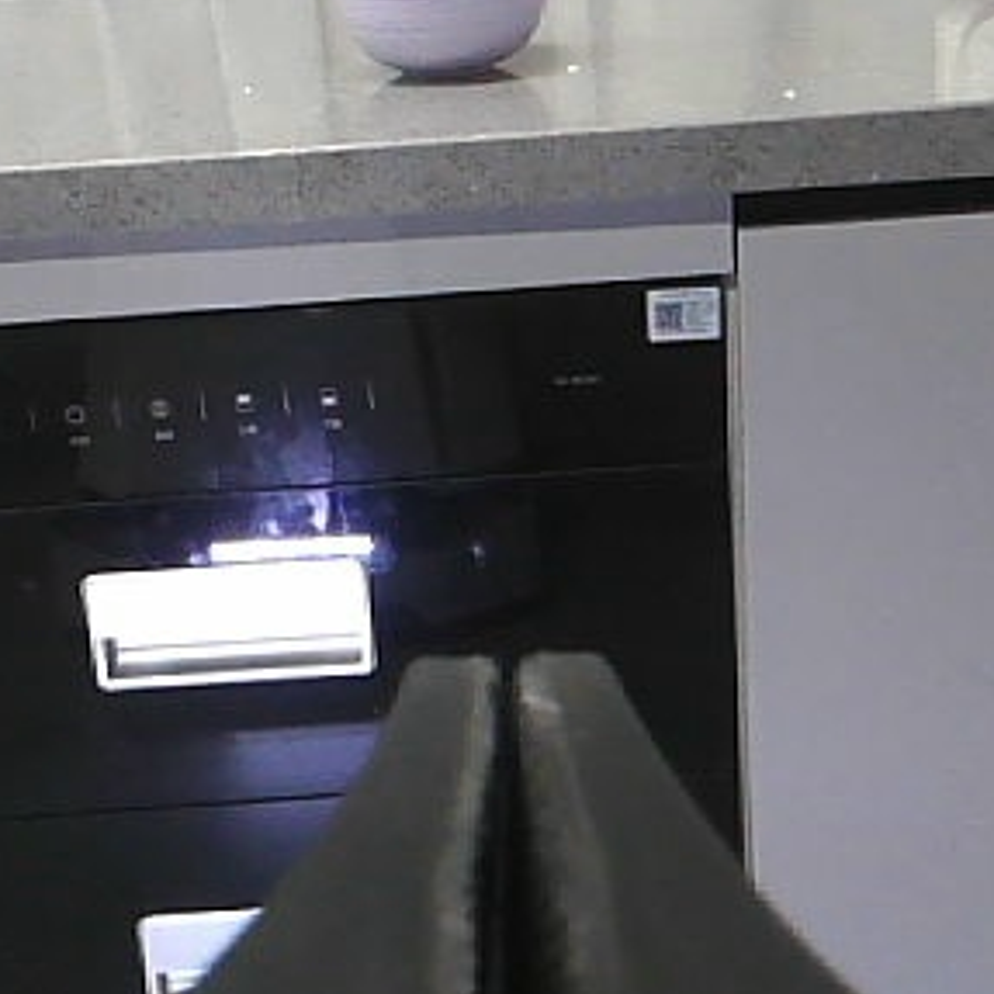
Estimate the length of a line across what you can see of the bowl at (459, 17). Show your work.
True span: about 11.4 cm
Opposite edges: (344, 17), (538, 17)
Span in pixels = 538 - 344 = 194 px
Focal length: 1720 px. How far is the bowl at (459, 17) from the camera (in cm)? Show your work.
Distance from the camera = focal length * true span / span in pixels = 1720 * 11.4 / 194 = 101.1 cm
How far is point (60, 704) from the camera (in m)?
1.032
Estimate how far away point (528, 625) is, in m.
1.015
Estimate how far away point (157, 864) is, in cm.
107.3
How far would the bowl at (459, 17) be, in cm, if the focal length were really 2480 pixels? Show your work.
Distance from the camera = focal length * true span / span in pixels = 2480 * 11.4 / 194 = 145.7 cm
